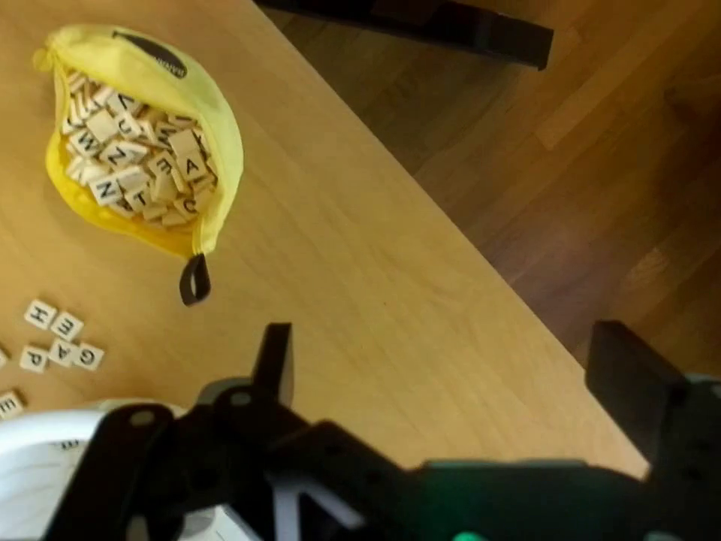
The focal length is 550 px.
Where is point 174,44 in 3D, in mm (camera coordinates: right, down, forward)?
(-137, -167, 404)

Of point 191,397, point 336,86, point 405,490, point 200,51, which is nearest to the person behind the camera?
point 405,490

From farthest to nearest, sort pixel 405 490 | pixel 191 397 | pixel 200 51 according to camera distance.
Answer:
pixel 191 397, pixel 200 51, pixel 405 490

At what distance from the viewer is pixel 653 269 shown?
1230mm

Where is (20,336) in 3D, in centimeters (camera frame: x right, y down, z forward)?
(-27.0, 5.3, 42.9)

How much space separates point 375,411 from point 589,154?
0.905 meters

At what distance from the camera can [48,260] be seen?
422mm

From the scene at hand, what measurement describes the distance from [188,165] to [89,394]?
0.679 feet

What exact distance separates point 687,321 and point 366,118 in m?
0.846

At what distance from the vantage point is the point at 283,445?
0.092 m

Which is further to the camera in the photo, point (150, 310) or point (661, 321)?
point (661, 321)

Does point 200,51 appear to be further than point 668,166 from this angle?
No

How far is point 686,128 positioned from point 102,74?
3.900 feet

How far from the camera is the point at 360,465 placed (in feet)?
0.288

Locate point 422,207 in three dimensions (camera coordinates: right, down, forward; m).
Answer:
(0.050, -0.051, 0.447)

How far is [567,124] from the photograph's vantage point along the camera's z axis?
1146 mm

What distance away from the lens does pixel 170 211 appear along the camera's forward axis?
16.03 inches

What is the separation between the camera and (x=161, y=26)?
401 mm

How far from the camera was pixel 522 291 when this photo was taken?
1199 millimetres

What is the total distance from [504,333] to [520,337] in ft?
0.049

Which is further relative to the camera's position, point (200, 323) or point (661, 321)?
point (661, 321)

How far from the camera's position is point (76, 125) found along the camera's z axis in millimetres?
389

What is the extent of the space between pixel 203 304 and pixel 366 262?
13.7 centimetres
